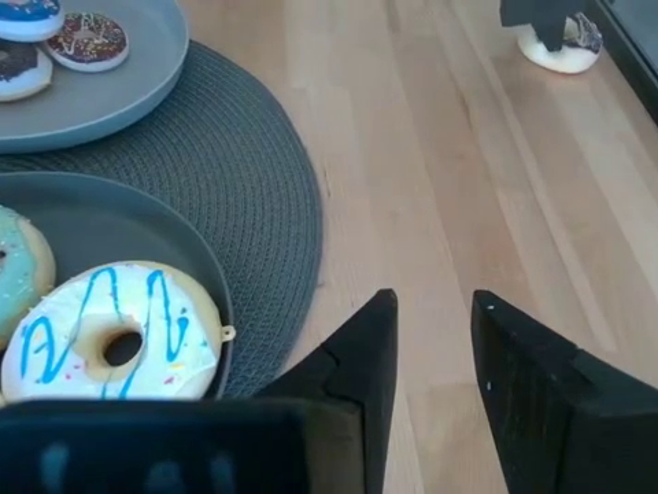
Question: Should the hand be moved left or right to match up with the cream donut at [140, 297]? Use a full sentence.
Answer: To reach the cream donut at [140, 297], the hand has to go left.

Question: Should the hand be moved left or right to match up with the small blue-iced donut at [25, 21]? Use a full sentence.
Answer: To reach the small blue-iced donut at [25, 21], the hand has to go left.

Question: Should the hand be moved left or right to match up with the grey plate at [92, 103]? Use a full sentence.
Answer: To reach the grey plate at [92, 103], the hand has to go left.

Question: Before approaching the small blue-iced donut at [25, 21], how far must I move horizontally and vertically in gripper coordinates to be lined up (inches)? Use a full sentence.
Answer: The sideways and vertical offset from the gripper's axis to the small blue-iced donut at [25, 21] is 9.2 in left and 3.6 in up.

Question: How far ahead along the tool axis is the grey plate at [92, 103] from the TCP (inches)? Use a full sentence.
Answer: Ignoring sideways offset, the grey plate at [92, 103] is ahead of the fingertips along the gripper's axis by 8.1 in.

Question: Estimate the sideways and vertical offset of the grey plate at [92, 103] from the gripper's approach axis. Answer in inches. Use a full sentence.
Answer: To center the grey plate at [92, 103] on the tool axis, the gripper moves 8.2 in left and 1.7 in up.

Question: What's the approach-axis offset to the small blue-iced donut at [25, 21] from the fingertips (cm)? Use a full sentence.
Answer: The fingertips would draw even with the small blue-iced donut at [25, 21] after a forward move of 20.0 cm.

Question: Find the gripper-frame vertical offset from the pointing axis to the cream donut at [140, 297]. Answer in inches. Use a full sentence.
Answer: The gripper's vertical error to the cream donut at [140, 297], expressed in its own frame, is 1.3 in down.

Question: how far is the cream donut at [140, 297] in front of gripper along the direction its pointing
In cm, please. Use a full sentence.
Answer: Along the tool axis, the cream donut at [140, 297] sits beyond the tool tip by 7.7 cm.

